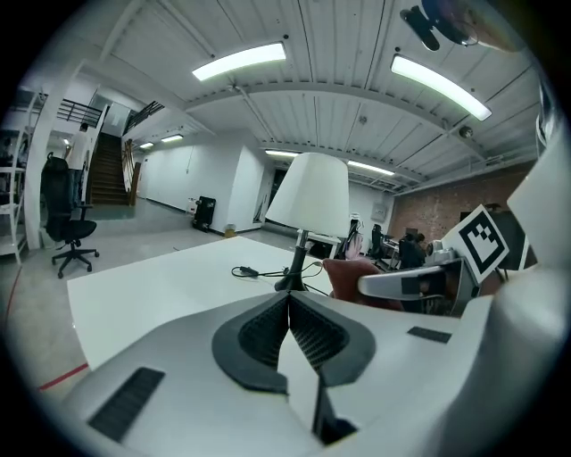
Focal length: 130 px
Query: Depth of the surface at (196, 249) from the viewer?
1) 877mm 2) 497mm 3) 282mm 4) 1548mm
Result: 2
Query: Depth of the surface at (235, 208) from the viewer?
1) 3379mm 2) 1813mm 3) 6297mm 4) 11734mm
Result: 1
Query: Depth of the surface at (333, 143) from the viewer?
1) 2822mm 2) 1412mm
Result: 1
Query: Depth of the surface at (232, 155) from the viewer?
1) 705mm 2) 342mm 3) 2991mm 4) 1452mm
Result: 3
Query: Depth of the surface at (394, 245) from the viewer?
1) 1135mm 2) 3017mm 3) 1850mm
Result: 2
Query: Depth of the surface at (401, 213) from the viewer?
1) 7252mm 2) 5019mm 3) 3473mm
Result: 3
